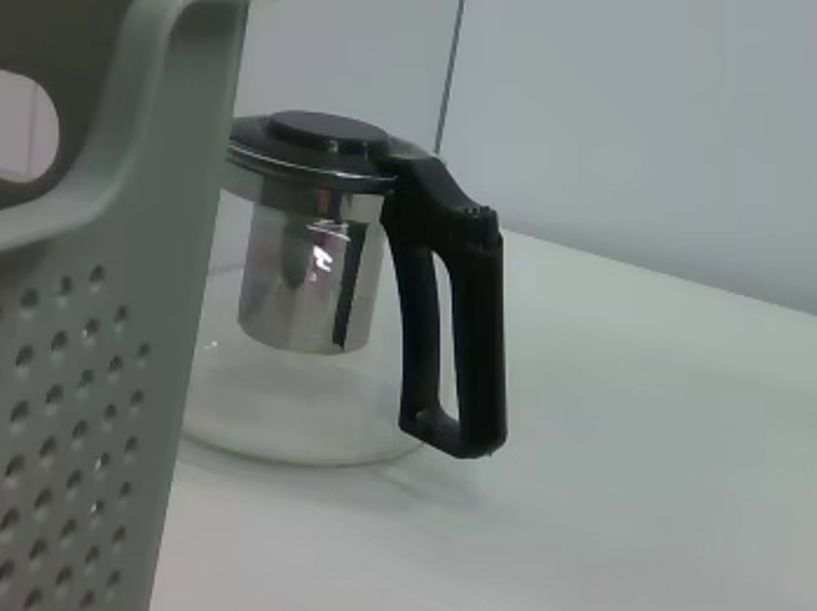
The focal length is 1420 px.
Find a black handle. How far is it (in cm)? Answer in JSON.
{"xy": [431, 221], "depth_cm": 50.8}
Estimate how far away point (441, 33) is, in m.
0.94
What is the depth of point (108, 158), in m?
0.24
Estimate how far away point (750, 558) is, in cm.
53.7
